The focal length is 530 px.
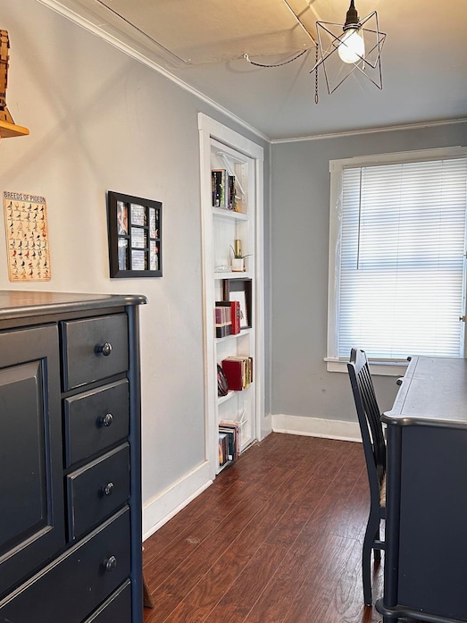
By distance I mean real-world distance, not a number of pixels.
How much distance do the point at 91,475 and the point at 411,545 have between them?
1156 mm

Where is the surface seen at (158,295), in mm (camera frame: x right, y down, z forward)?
(-396, -83, 2815)

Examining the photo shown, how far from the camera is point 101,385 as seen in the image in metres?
1.48

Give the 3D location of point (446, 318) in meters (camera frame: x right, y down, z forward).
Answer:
(1.57, 0.06, 3.95)

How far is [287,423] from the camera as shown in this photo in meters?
4.48

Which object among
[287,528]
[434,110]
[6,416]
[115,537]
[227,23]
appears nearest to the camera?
[6,416]

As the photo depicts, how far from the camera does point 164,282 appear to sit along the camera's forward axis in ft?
9.43

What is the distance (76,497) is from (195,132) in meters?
2.37

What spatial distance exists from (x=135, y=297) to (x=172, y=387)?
1443mm

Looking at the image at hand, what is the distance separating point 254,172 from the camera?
161 inches

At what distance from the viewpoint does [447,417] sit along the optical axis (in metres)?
1.82

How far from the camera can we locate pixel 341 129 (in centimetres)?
404

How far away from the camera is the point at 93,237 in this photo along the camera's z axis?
2.31 metres

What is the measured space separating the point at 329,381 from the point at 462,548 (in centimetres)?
256

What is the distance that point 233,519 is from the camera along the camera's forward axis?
2.89 metres

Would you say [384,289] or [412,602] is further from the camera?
[384,289]

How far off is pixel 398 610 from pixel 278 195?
3226mm

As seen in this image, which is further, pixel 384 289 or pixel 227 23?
pixel 384 289

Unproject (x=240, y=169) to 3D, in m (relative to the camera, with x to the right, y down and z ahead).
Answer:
(0.05, -1.05, 4.01)

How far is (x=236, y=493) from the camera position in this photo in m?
3.23

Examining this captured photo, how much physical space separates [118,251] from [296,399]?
2.49m

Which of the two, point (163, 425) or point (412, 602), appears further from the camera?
point (163, 425)

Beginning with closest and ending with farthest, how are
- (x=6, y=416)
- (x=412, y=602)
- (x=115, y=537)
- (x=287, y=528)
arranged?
(x=6, y=416) → (x=115, y=537) → (x=412, y=602) → (x=287, y=528)
